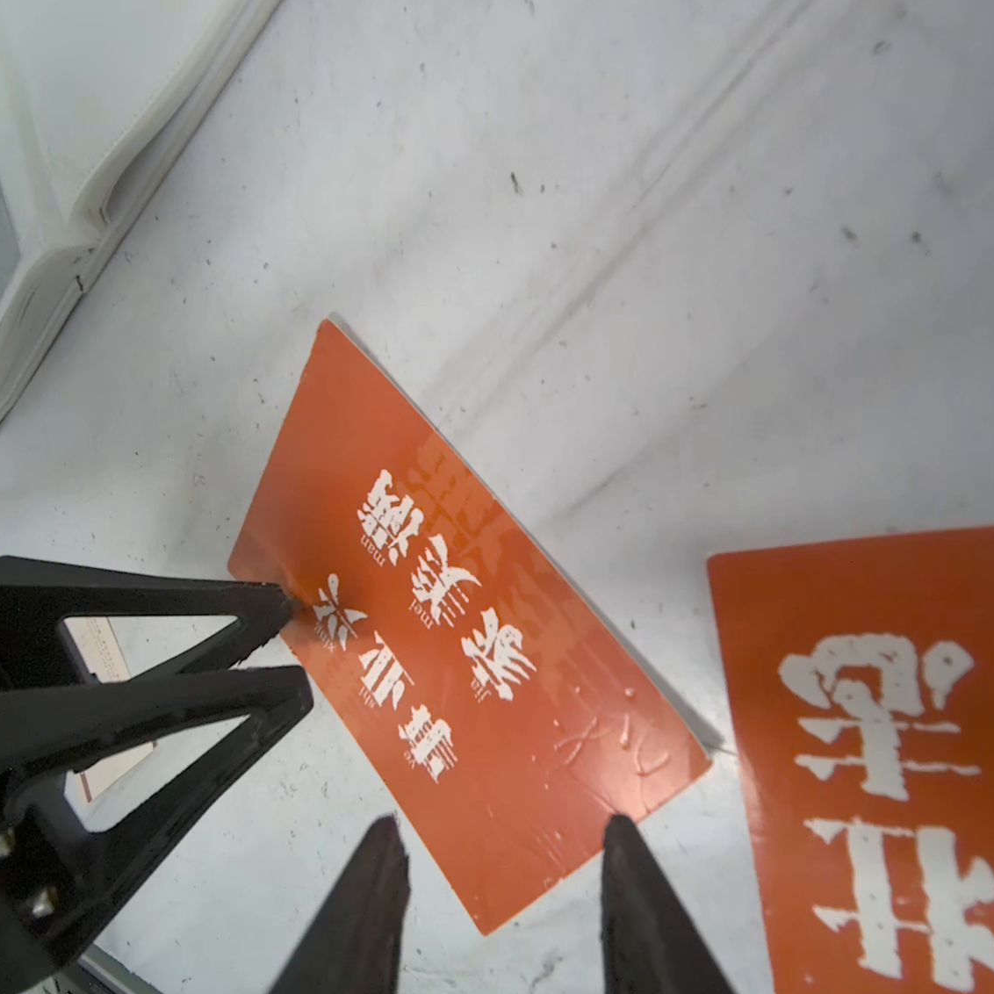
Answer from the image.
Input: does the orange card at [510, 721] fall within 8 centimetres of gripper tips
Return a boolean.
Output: true
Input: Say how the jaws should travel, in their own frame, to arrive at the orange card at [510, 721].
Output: right 0.2 centimetres, down 2.6 centimetres and forward 5.1 centimetres
